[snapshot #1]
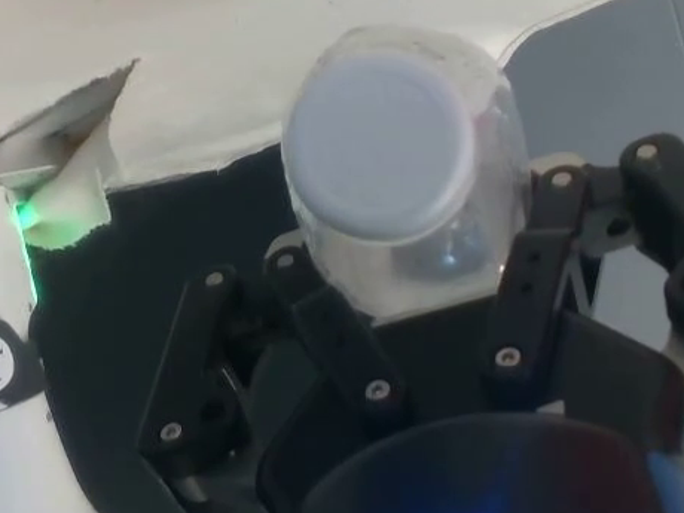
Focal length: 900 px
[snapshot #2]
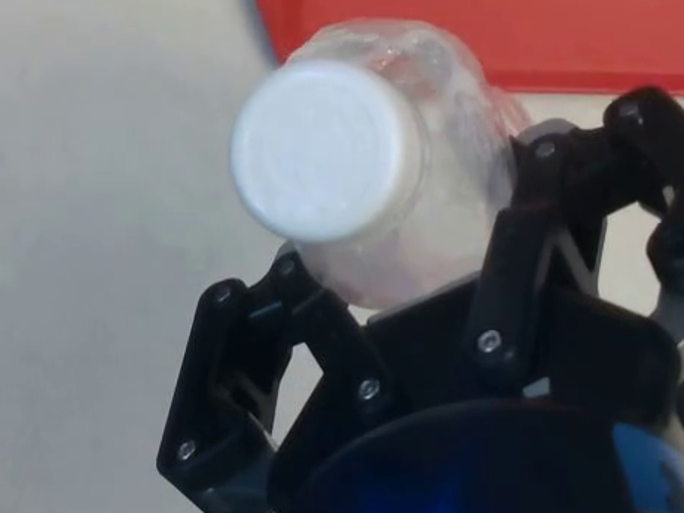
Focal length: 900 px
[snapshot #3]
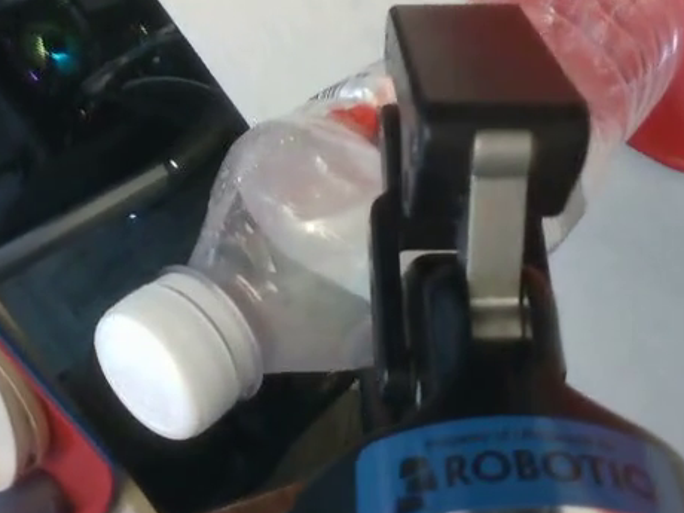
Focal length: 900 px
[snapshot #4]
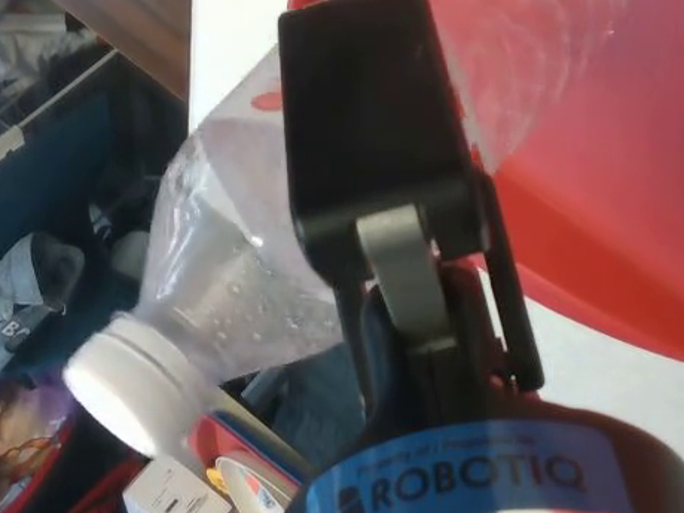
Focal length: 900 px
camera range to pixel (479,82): 24 cm
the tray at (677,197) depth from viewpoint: 37 cm
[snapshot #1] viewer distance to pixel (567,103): 132 cm
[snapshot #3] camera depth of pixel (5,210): 144 cm
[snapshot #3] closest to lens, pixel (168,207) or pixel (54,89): Pixel (54,89)
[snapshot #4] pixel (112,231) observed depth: 256 cm
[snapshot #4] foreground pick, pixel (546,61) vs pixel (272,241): Pixel (272,241)
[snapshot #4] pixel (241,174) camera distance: 20 cm
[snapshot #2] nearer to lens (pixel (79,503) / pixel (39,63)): Pixel (39,63)
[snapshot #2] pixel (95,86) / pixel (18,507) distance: 31 cm
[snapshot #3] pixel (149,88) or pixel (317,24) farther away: Pixel (149,88)
